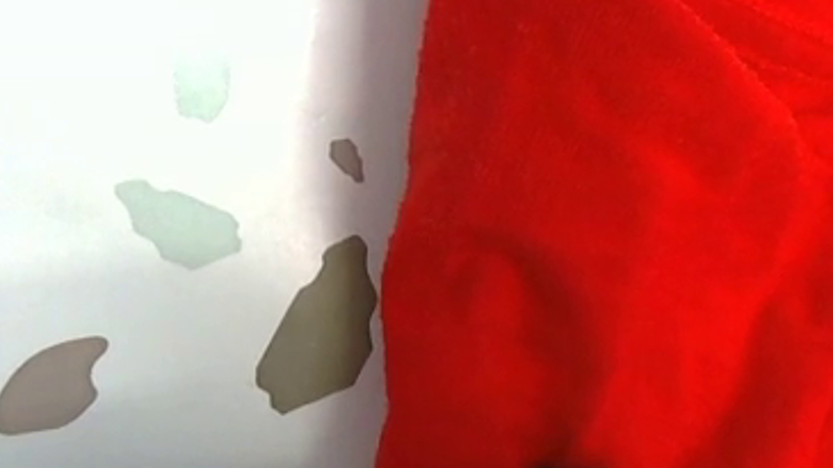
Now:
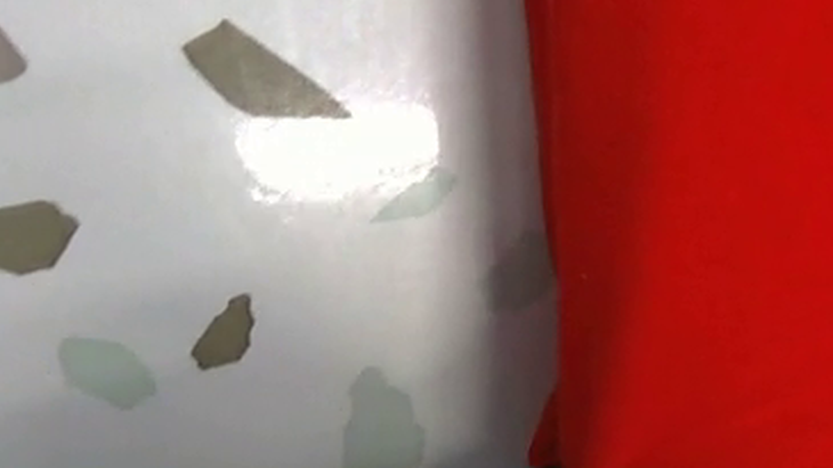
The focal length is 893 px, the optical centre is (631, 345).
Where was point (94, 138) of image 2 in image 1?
out of view
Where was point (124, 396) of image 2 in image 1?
out of view
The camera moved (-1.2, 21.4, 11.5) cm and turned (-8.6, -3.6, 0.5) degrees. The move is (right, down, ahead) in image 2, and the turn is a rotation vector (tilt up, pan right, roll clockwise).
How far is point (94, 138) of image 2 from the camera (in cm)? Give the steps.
In image 1: out of view, so can't triangulate
Depth ≈ 9.2 cm
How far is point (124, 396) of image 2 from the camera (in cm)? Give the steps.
In image 1: out of view, so can't triangulate
Depth ≈ 10.5 cm
